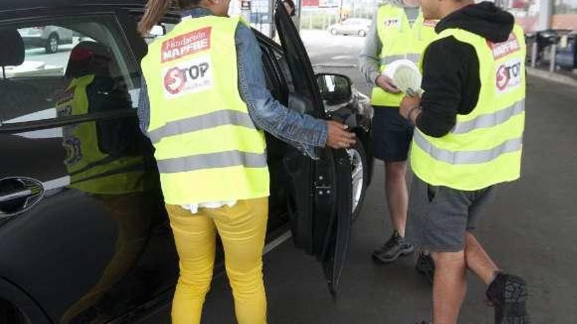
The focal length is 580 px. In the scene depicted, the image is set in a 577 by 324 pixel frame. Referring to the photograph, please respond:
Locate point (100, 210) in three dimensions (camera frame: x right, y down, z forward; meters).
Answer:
(-0.70, 0.18, 2.17)

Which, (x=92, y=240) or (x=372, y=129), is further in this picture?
(x=372, y=129)

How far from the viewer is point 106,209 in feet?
7.19

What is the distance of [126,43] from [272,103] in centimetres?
88

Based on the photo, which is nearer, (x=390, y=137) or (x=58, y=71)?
(x=58, y=71)

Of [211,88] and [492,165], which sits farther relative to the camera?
[492,165]

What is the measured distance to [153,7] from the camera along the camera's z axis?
2.08m

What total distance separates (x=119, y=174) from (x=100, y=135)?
0.55ft

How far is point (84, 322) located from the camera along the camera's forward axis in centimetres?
221

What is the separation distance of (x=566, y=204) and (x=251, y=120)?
12.0 feet

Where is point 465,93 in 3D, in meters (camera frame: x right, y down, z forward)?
(0.67, -0.26, 2.21)

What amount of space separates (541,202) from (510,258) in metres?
1.27

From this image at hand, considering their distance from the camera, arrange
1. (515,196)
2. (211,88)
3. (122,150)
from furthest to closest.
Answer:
(515,196)
(122,150)
(211,88)

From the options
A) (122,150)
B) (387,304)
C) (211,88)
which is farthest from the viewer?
(387,304)

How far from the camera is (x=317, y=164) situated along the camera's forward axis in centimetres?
242

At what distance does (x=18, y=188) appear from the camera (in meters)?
1.92

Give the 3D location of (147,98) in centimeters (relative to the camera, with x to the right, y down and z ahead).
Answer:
(-52, -23, 213)

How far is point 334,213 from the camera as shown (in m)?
2.45

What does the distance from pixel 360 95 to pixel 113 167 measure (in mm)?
2452

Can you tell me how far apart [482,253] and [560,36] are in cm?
1260

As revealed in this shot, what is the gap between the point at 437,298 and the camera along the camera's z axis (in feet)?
8.48

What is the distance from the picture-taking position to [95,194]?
215 centimetres

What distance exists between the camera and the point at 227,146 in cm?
200
